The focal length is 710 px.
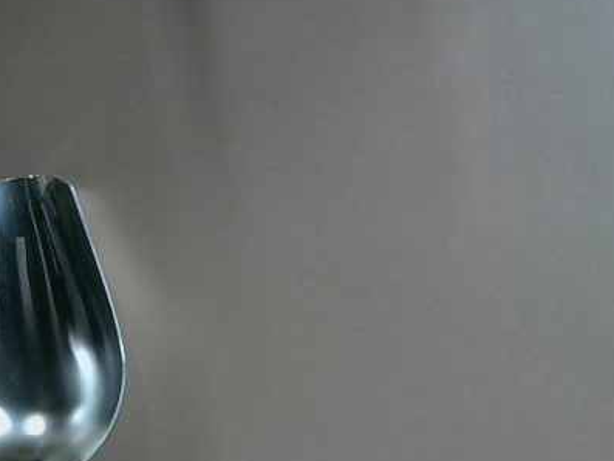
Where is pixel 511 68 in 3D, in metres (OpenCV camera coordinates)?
(0.101, -0.081, 0.367)

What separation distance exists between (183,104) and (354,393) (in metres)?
0.168

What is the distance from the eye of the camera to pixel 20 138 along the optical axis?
13.97 inches

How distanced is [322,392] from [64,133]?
0.184m

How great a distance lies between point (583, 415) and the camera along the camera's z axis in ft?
1.184

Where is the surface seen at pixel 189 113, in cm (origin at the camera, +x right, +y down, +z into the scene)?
(-6.0, -5.9, 35.9)

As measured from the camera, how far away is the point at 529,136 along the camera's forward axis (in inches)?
14.41

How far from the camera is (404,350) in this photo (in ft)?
1.175

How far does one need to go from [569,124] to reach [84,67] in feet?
0.807

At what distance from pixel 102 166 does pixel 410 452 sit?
0.684ft

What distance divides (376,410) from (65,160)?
200mm

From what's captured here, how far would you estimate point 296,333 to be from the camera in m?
0.356

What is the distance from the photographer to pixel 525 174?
0.365 metres

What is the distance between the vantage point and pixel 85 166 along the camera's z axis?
35.6 cm

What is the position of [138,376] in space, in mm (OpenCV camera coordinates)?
(-84, 73, 353)

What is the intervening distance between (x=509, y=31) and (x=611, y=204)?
0.327ft

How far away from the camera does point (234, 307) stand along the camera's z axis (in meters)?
0.356

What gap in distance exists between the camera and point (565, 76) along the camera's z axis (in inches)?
14.50
